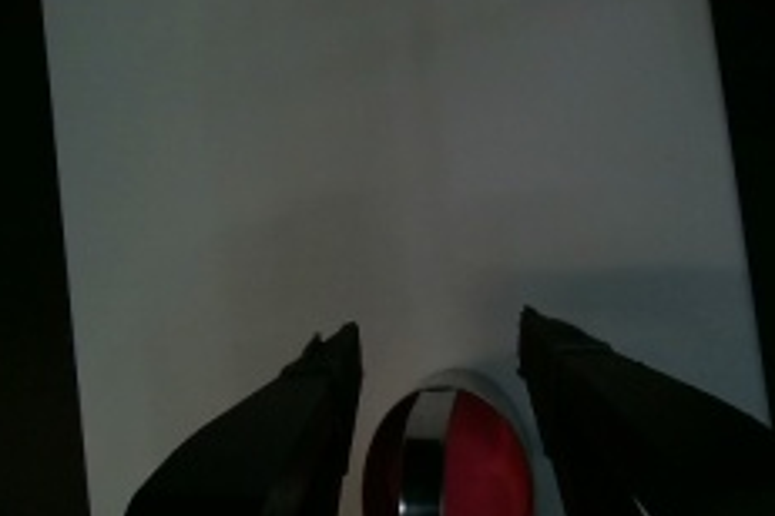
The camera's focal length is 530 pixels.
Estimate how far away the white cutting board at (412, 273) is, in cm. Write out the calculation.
True span ~ 27.2 cm
Edges: (76, 305), (740, 242)
Apparent span = sqrt((740 - 76)**2 + (305 - 242)**2) = 667 px
Distance from the camera = focal length * true span / apparent span = 530 * 27.2 / 667 = 21.6 cm
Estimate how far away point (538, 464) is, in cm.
19.7
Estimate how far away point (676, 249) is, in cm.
19.0
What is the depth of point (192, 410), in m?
0.222
